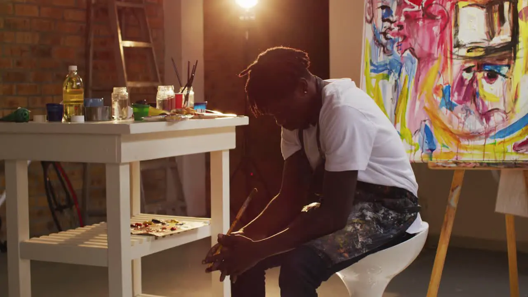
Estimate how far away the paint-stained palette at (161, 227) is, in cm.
241.6
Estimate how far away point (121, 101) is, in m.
2.410
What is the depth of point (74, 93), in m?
2.281
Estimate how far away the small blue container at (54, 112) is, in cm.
225.0
